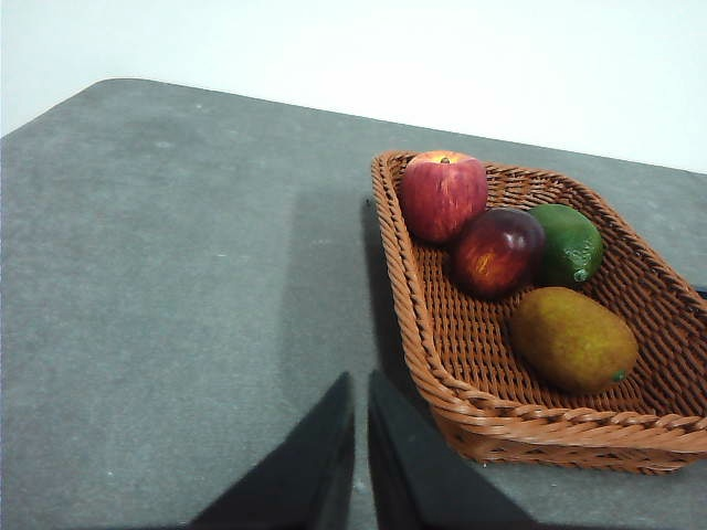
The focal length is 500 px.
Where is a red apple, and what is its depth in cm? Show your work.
Location: (442, 195)
Edge pixels: (444, 151), (444, 242)
Span in the image = 242 - 151 = 91 px
Real span ~ 7.1 cm
Depth = focal length * real span / span in the image = 500 * 7.1 / 91 = 39.0 cm
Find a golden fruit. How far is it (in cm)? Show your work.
Location: (573, 339)
Edge pixels: (547, 380), (596, 302)
Span in the image = sqrt((596 - 547)**2 + (380 - 302)**2) = 92 px
Real span ~ 5.2 cm
Depth = focal length * real span / span in the image = 500 * 5.2 / 92 = 28.3 cm
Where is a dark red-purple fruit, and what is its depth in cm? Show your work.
Location: (497, 250)
Edge pixels: (452, 274), (542, 229)
Span in the image = sqrt((542 - 452)**2 + (274 - 229)**2) = 101 px
Real span ~ 6.8 cm
Depth = focal length * real span / span in the image = 500 * 6.8 / 101 = 33.7 cm
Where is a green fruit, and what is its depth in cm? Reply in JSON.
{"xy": [569, 244], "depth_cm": 35.3}
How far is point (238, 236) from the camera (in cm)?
38.7
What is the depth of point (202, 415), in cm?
24.5
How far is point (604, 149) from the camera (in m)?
0.76
